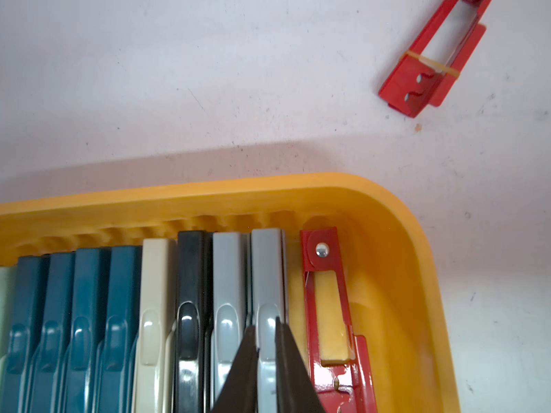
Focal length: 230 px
### What distance is the surface at (532, 346) from the camera at? [mm] Just the number.
179

### Under 320 millimeters from the camera, the surface at (113, 395)? Reply YES or NO.
YES.

### What depth would a depth sensor at the camera report for the surface at (400, 33)? [mm] Just the number.
224

### Estimate the extra distance from the camera to the surface at (242, 241) compared with the surface at (233, 397). [mm] Just the number.
112

### Roughly how far is the surface at (387, 368) from the surface at (113, 395) in the actual scene? [mm] Just the number.
201

### Report the depth value at the surface at (343, 390). [mm] Just the number.
161

